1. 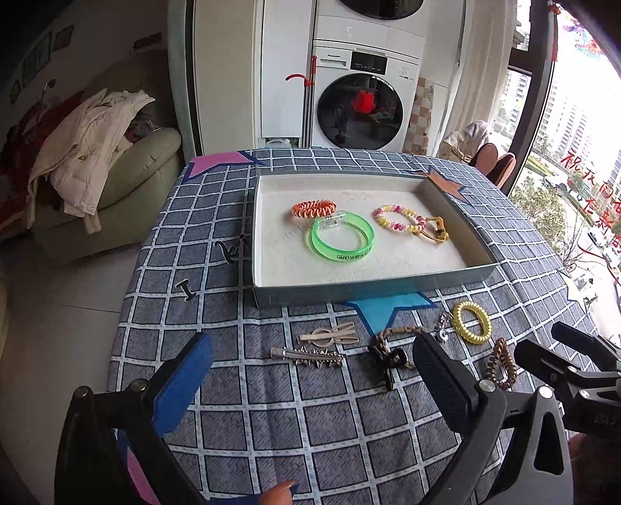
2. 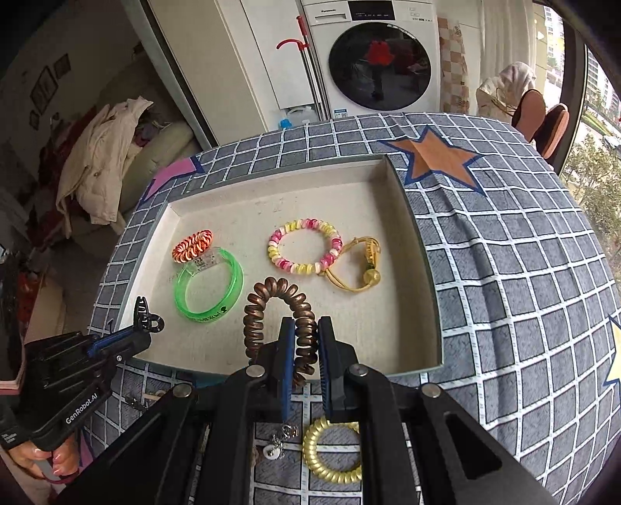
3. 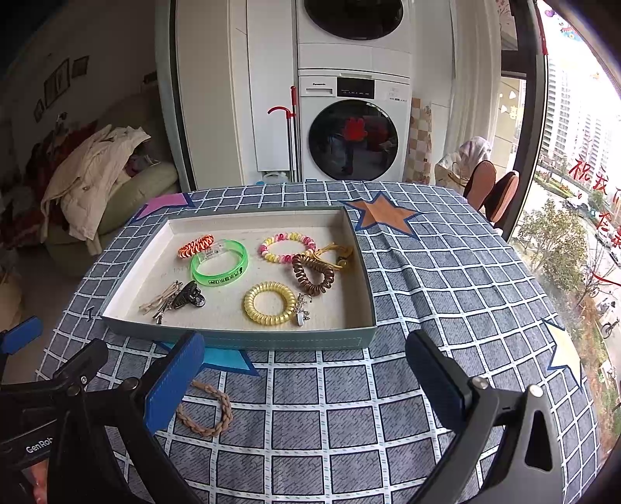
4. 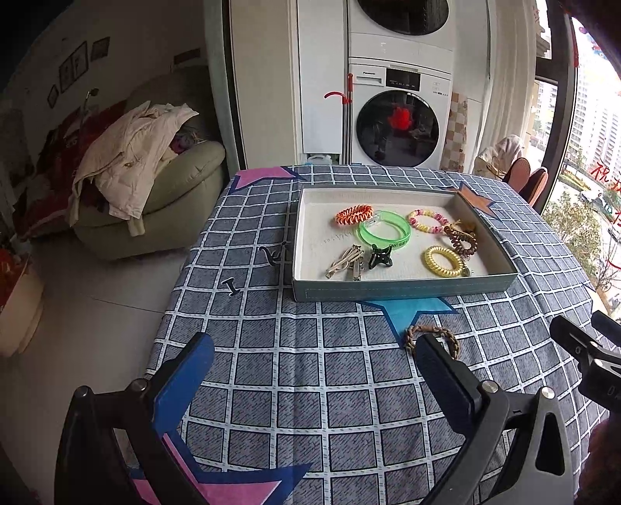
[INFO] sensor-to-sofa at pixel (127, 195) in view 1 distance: 27.3 inches.
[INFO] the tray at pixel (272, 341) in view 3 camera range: 7.6 inches.
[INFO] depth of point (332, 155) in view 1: 18.4 inches.
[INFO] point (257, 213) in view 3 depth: 13.6 inches.
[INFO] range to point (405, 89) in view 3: 36.4 inches.
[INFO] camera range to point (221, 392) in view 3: 6.9 inches.
